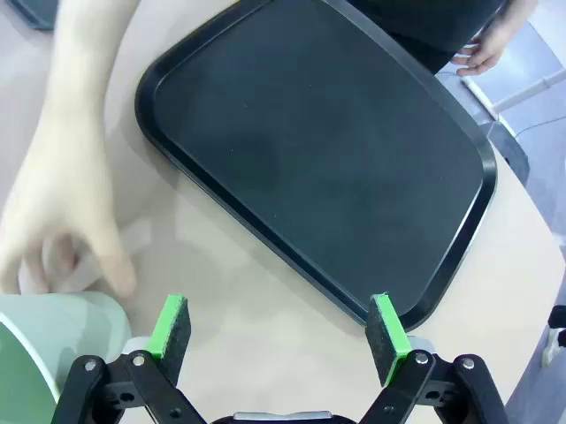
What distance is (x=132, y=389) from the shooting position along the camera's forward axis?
8.3 centimetres

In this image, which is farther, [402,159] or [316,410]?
[402,159]

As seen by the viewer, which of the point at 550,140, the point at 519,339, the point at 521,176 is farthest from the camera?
the point at 550,140

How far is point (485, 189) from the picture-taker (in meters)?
0.317

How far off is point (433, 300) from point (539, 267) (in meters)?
0.220

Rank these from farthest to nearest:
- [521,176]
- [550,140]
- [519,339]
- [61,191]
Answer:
[550,140], [521,176], [519,339], [61,191]

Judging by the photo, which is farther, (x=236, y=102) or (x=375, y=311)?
(x=236, y=102)

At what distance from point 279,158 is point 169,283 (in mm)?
139

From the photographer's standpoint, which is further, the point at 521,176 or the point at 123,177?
the point at 521,176

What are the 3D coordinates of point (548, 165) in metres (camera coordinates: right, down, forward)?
(1.547, -0.315, 1.398)

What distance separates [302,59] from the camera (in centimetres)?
28.7

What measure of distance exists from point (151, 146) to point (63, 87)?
118 mm

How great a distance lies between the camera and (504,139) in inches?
37.75

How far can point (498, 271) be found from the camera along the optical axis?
321 mm

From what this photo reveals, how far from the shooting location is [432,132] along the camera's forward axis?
12.16 inches

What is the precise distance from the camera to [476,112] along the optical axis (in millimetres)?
1279

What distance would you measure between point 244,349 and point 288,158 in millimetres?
167

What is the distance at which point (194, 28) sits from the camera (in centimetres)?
27.0

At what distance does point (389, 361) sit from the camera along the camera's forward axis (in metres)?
0.100

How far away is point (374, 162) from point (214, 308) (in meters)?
0.194

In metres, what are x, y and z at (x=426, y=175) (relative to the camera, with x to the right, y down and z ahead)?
(0.144, -0.045, 0.302)

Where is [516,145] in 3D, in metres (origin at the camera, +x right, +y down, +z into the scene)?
(0.888, -0.283, 0.975)

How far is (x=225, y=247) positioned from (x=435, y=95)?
278 mm
